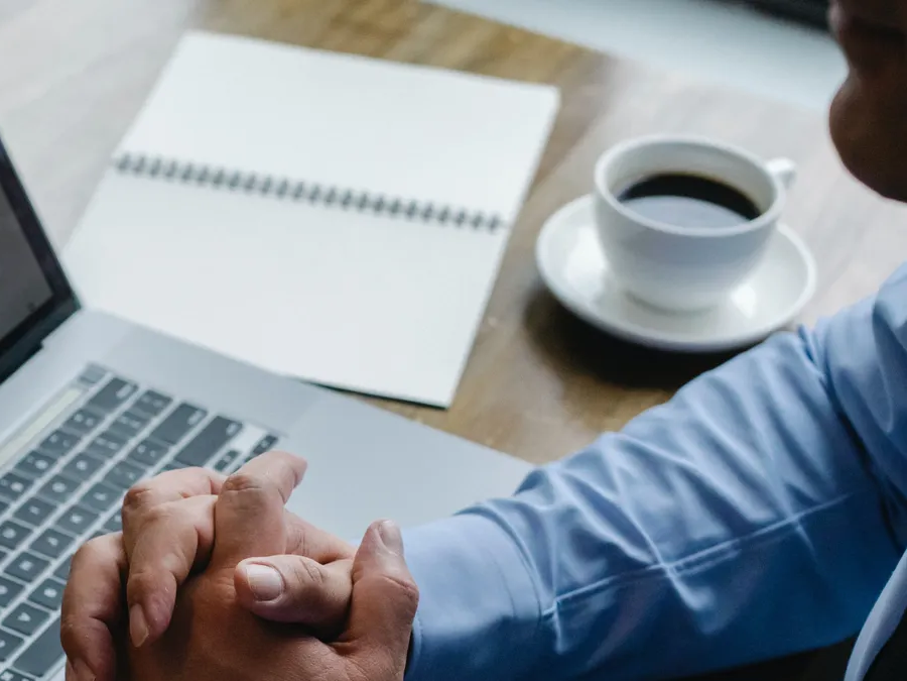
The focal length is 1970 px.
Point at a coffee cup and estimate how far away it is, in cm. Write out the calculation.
Position in the image: (685, 218)
Edges: (599, 235), (785, 197)
Size in pixels = √((785 − 599)² + (235 − 197)²) = 190 px
Real size ≈ 9.2 cm
Depth = focal length × real size ÷ size in pixels = 1970 × 9.2 ÷ 190 = 95.4 cm
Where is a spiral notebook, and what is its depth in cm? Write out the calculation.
Position in the image: (314, 212)
Edges: (83, 223), (521, 201)
Size in pixels = √((521 − 83)² + (223 − 201)²) = 439 px
Real size ≈ 23.6 cm
Depth = focal length × real size ÷ size in pixels = 1970 × 23.6 ÷ 439 = 105.9 cm
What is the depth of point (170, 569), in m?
0.777
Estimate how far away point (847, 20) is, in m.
0.800
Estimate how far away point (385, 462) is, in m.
0.906
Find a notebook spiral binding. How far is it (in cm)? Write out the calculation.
Position in the image: (304, 193)
Edges: (113, 163), (504, 225)
Size in pixels = √((504 − 113)² + (225 − 163)²) = 396 px
Real size ≈ 21.5 cm
Depth = focal length × real size ÷ size in pixels = 1970 × 21.5 ÷ 396 = 107.0 cm
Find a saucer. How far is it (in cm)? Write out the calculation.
Position in the image: (663, 327)
Edges: (539, 269), (800, 311)
Size in pixels = √((800 − 539)² + (311 − 269)²) = 264 px
Real size ≈ 13.1 cm
Depth = focal length × real size ÷ size in pixels = 1970 × 13.1 ÷ 264 = 97.8 cm
